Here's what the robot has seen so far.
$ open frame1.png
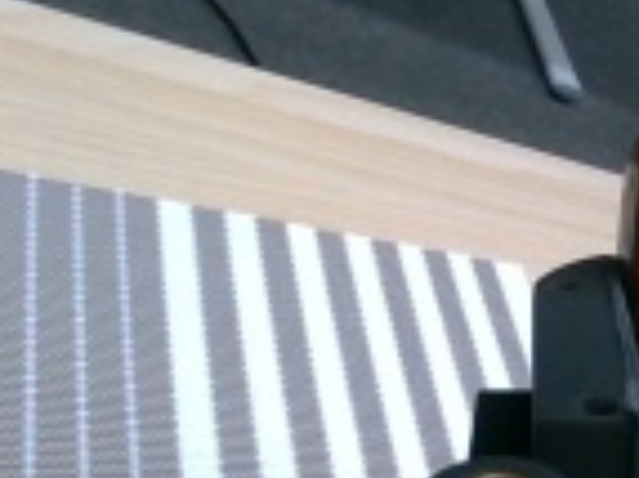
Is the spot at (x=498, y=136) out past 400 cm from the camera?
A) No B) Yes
A
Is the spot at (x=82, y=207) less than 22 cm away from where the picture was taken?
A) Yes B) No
B
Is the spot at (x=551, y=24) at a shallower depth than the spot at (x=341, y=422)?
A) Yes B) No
B
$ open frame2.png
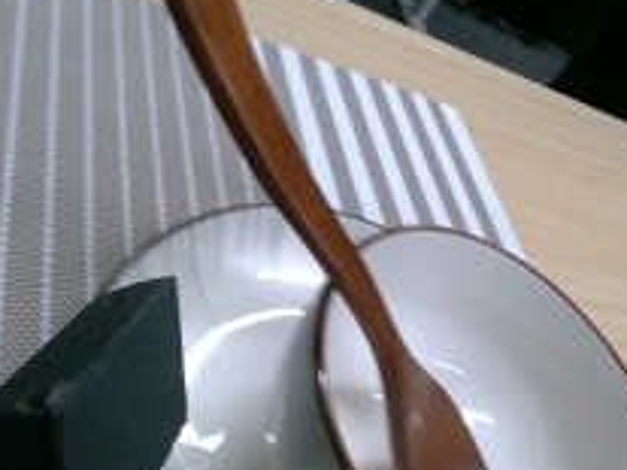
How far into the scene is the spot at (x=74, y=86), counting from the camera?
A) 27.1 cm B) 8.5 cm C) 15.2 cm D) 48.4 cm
A
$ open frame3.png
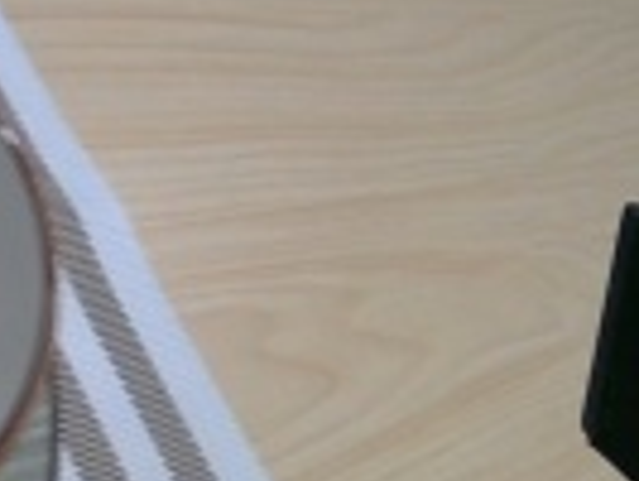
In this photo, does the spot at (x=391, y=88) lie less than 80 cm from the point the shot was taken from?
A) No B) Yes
B
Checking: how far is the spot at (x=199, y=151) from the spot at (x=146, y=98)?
2.3 cm
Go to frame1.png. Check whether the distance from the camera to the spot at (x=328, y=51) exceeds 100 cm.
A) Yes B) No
A
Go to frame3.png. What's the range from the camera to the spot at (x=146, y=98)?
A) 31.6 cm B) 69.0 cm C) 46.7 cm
A
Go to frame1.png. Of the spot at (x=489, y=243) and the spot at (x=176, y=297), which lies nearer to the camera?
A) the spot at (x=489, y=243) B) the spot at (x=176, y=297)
B
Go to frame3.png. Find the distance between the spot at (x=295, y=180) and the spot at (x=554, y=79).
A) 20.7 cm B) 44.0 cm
A
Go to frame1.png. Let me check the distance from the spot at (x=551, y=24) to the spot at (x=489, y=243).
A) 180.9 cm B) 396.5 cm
A
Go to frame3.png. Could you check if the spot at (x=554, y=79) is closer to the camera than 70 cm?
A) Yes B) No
A
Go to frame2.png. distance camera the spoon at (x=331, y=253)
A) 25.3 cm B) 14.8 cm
B
